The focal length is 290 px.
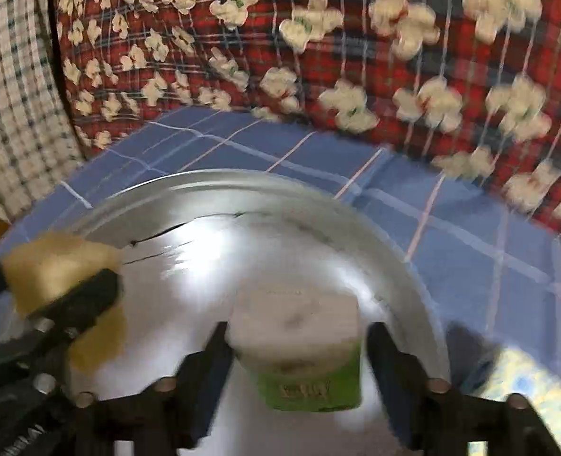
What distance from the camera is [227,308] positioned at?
19.6 centimetres

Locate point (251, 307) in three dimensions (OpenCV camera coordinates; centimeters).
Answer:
(-1.0, 2.7, 9.8)

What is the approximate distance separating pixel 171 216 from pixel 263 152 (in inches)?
6.22

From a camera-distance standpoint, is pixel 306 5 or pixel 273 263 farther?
pixel 306 5

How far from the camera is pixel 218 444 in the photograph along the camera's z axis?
133 millimetres

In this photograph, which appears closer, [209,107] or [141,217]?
[141,217]

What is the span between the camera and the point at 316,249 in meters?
0.21

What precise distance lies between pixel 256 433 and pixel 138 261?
0.546 ft

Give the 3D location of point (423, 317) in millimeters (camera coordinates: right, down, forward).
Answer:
(72, 44, 130)

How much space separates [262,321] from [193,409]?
0.04 metres

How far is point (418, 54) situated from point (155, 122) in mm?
416

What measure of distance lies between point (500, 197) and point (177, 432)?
1.270ft

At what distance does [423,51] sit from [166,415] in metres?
0.33

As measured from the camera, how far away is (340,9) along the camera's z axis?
0.24 m

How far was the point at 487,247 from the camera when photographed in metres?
0.24

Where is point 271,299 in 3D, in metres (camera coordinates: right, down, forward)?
(-0.003, 0.025, 0.099)

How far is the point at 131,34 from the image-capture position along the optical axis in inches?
17.60

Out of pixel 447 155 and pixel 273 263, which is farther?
pixel 447 155

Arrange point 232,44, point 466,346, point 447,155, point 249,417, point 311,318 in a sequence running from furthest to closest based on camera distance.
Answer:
point 232,44, point 447,155, point 466,346, point 249,417, point 311,318

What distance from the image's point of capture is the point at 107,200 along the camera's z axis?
0.648 feet

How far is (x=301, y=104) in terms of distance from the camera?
1.187ft

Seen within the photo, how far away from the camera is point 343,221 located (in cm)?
18.5

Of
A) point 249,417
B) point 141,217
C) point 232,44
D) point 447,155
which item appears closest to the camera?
point 249,417
